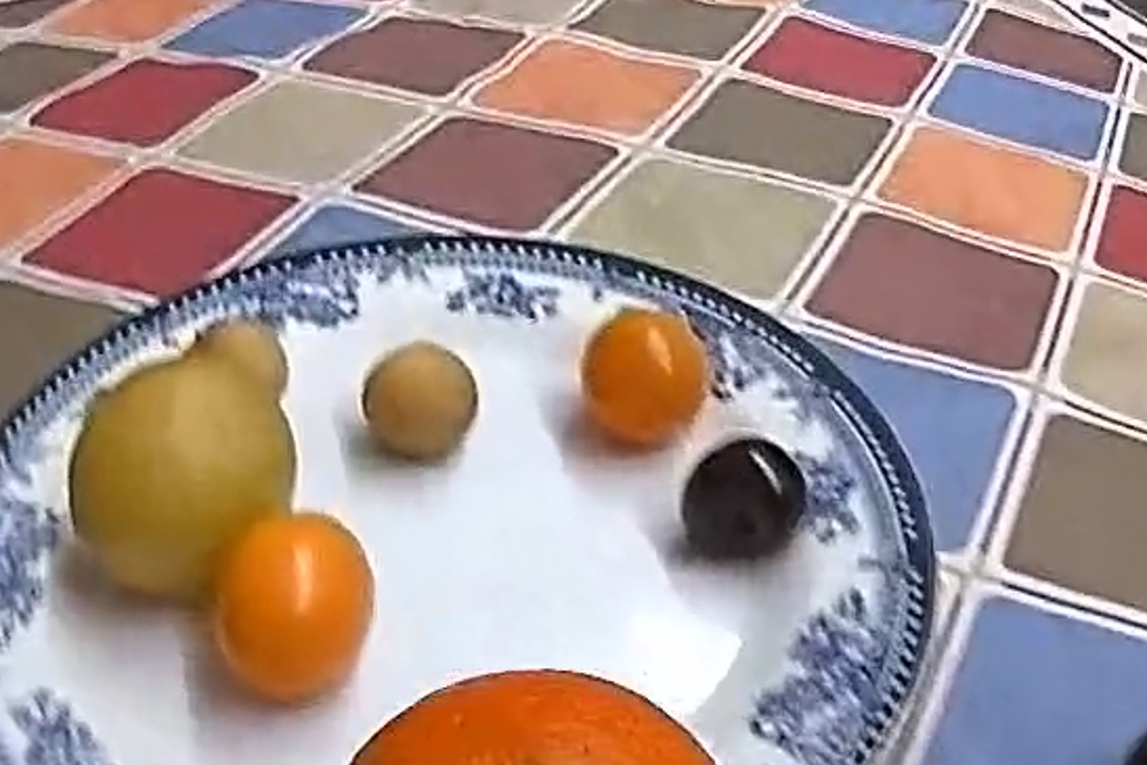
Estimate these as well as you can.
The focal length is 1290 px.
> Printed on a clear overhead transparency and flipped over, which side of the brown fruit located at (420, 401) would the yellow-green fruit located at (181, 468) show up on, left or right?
Right.
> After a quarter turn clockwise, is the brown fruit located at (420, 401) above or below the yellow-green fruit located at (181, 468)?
Below.
